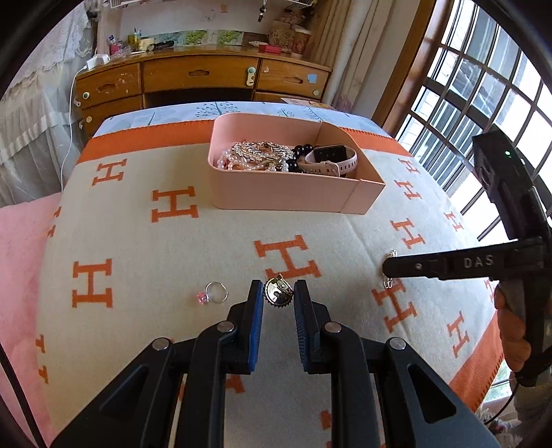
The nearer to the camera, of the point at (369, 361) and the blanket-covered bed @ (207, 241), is the point at (369, 361).
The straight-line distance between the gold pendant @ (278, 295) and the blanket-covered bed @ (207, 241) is 81 millimetres.
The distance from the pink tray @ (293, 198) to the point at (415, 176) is 316 millimetres.
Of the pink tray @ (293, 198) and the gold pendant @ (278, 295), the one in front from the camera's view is the gold pendant.
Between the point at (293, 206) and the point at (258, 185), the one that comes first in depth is the point at (258, 185).
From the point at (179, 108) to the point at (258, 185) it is 297 millimetres.
